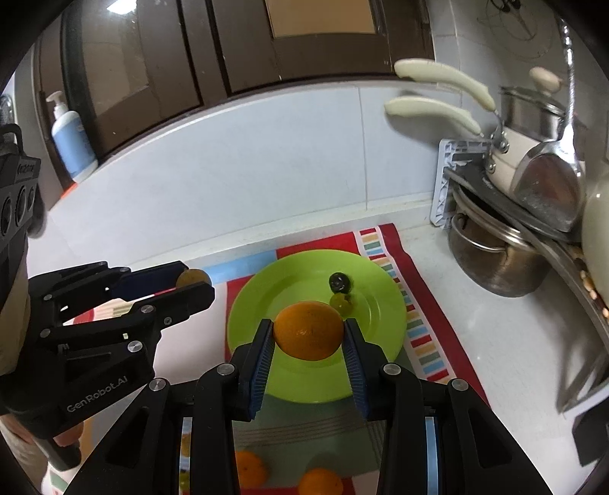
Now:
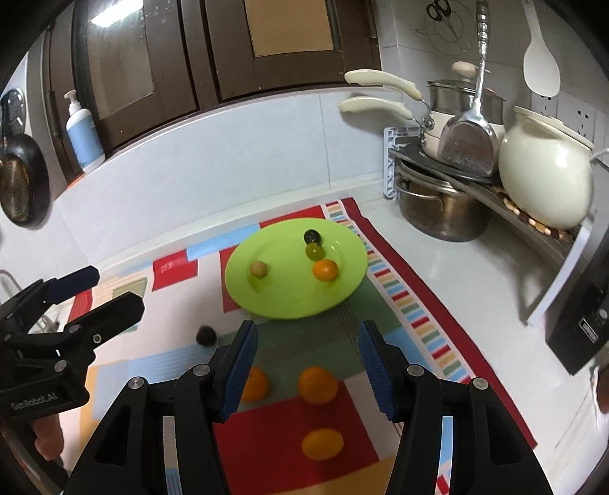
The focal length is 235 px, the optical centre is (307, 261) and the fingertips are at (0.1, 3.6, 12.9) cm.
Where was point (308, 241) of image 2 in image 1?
[334, 289]
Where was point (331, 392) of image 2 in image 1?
[336, 493]
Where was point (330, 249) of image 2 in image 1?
[360, 298]
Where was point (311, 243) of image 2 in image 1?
[338, 294]
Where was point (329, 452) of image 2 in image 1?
out of view
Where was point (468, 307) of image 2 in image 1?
[506, 383]
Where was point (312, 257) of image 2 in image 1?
[338, 311]
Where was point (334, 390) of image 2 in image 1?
[340, 492]
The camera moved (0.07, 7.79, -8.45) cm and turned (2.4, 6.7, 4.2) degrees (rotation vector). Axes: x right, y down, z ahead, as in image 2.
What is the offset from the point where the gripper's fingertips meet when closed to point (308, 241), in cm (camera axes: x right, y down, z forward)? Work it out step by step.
Same point in image 1: (334, 289)
Lens distortion: small
Corrected for the turn = (334, 289) rotated by (-2.4, -6.7, -4.2) degrees = (309, 298)
Shift in y = 298 − 241 = 57 px
Pixels from centre = 298 − 261 = 37 px
Depth = (focal length × move down − pixels from centre × move ahead) ÷ shift = (235 × 7.79 − 37 × (-8.45)) ÷ 57 = (1830.65 − (-312.65)) ÷ 57 = 2143.3 ÷ 57 = 37.6 cm
Right of the camera ≈ 0.0 cm
Down from the camera ≈ -3.1 cm
Offset = (right, down, depth) − fingertips = (0.0, -3.1, 37.6) − (0.1, 3.6, 12.9) = (-0.1, -6.7, 24.7) cm
Between the fingers? no
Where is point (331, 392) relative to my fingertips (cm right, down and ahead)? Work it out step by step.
Same point in image 1: (336, 493)
Lens distortion: too large to triangulate
Estimated depth ≈ 19.7 cm
Right of the camera ≈ 2.3 cm
Down from the camera ≈ 12.4 cm
Offset = (right, down, depth) − fingertips = (2.3, 12.4, 19.7) − (0.1, 3.6, 12.9) = (2.2, 8.8, 6.8) cm
Between the fingers? no
